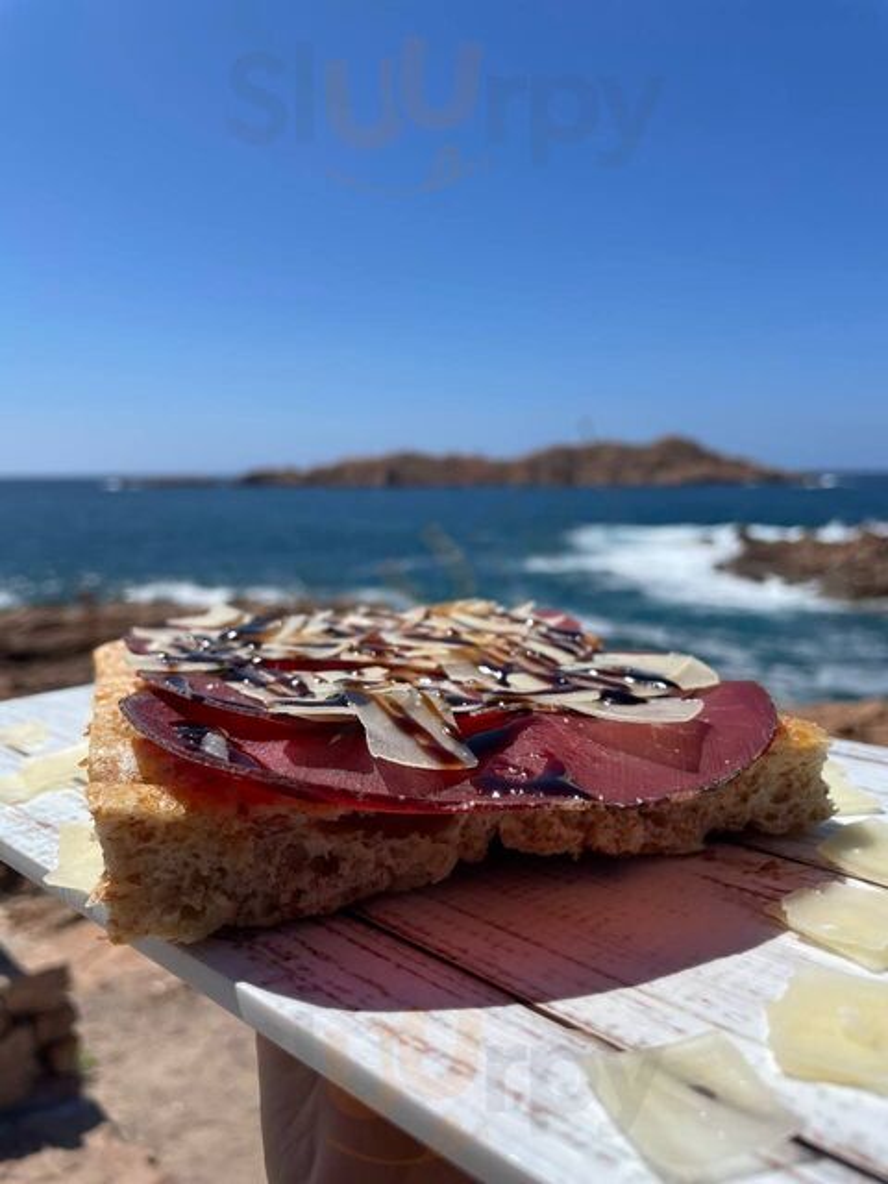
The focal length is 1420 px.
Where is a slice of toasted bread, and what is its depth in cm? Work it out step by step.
Pixel: (361, 853)
Edge pixels: (100, 842), (827, 809)
Size in the image = sqrt((827 - 100)**2 + (842 - 809)**2) = 728 px
True size ~ 15.2 cm
Distance = focal length * true size / size in the image = 1420 * 15.2 / 728 = 29.6 cm
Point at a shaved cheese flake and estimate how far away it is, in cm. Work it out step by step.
Pixel: (694, 1109)
Edge pixels: (587, 1066), (798, 1153)
Size in the image = sqrt((798 - 587)**2 + (1153 - 1066)**2) = 228 px
True size ~ 3.8 cm
Distance = focal length * true size / size in the image = 1420 * 3.8 / 228 = 23.7 cm
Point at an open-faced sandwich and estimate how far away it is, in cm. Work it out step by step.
Pixel: (406, 755)
Edge pixels: (89, 777), (822, 733)
Size in the image = sqrt((822 - 89)**2 + (777 - 733)**2) = 734 px
True size ~ 16.3 cm
Distance = focal length * true size / size in the image = 1420 * 16.3 / 734 = 31.5 cm
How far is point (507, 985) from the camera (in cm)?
27.3
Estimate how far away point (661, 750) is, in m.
0.326
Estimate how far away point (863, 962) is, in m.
0.279
